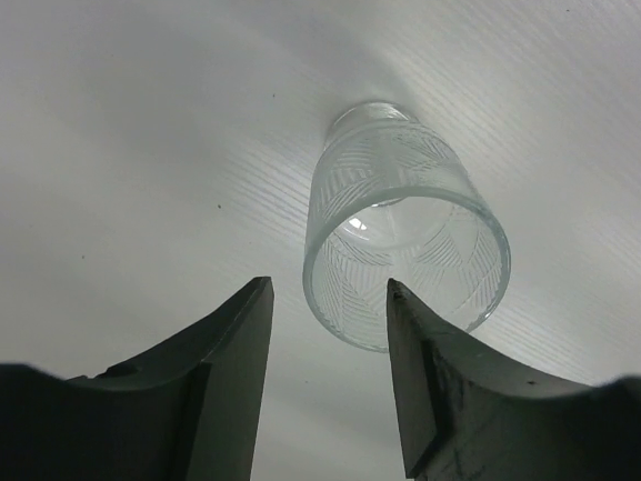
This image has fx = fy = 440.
Depth check: which is nearer the camera, the spot at <550, 189> or the spot at <624, 54>? the spot at <624, 54>
Depth check: which is nearer the camera, the spot at <518, 7> or the patterned tumbler at <407, 238>? the spot at <518, 7>
Depth check: which is nearer the camera, the spot at <637, 266> or the spot at <42, 31>? the spot at <42, 31>
What's the distance from my viewpoint to the spot at <61, 149> (millimetres)? A rough figure will do. 236 millimetres
